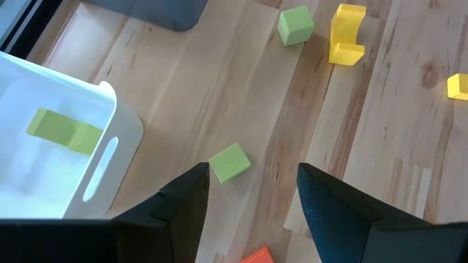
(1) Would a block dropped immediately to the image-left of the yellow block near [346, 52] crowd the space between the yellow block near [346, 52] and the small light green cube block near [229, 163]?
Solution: yes
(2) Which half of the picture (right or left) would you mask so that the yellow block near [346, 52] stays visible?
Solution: left
